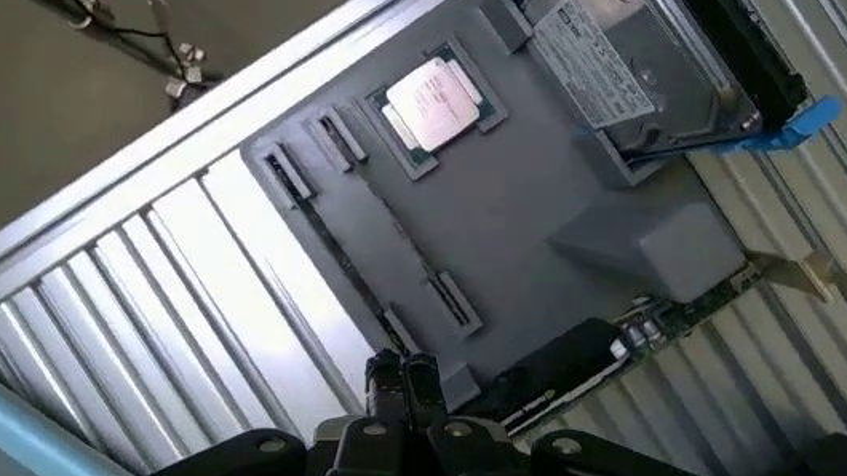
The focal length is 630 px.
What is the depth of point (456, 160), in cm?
35.5
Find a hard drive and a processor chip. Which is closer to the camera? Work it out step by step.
Hard drive: at (662, 53), depth ≈ 22.9 cm
Processor chip: at (435, 101), depth ≈ 34.3 cm
Depths: 22.9 < 34.3
Closer to the camera: hard drive
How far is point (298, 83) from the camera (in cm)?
36.7
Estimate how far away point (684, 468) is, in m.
0.359
